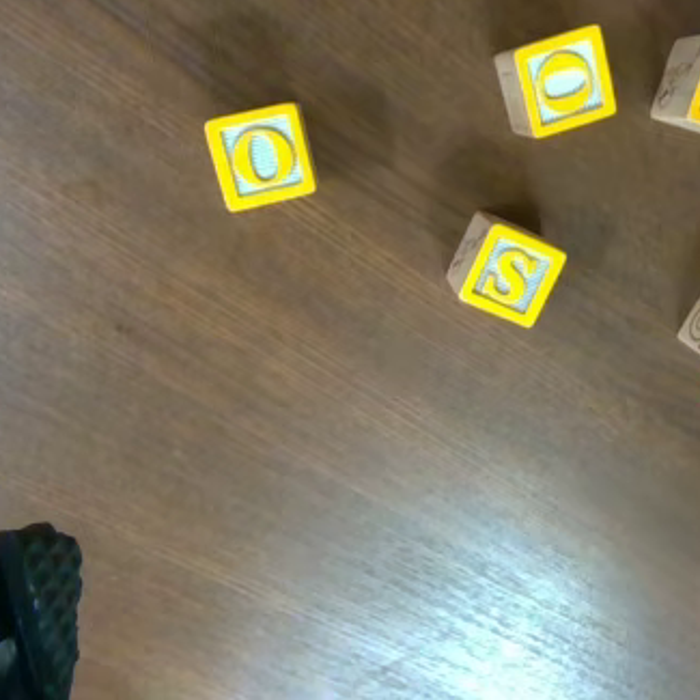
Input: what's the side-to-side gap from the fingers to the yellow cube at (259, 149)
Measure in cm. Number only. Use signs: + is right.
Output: -5.2
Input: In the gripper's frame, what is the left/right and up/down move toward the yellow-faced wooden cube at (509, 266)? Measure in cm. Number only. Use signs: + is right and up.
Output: [3.2, -2.2]
